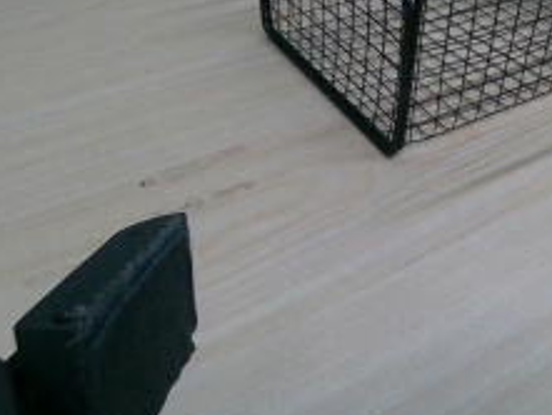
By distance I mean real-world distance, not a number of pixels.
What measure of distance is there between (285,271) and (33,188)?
130 mm

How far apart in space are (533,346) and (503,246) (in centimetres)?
4.7

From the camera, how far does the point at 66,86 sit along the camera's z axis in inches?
13.00

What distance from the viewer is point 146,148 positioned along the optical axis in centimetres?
28.2

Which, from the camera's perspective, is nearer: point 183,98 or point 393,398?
point 393,398

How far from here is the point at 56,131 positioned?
299 mm

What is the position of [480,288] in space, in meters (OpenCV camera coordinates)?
(0.078, 0.031, 0.199)

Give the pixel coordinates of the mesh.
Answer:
(523, 28)

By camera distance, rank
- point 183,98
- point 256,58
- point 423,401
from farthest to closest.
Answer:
point 256,58
point 183,98
point 423,401

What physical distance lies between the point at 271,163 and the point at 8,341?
128 mm

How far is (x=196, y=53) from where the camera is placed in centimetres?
34.5

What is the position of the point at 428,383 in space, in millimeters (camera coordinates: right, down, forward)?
(51, 59, 176)

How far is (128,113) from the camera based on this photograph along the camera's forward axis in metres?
0.306

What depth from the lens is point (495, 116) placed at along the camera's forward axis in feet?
0.895

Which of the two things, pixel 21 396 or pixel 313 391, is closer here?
pixel 21 396

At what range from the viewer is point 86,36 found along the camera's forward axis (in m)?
0.373

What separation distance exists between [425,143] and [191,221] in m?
0.119

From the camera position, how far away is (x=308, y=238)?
22.8 cm
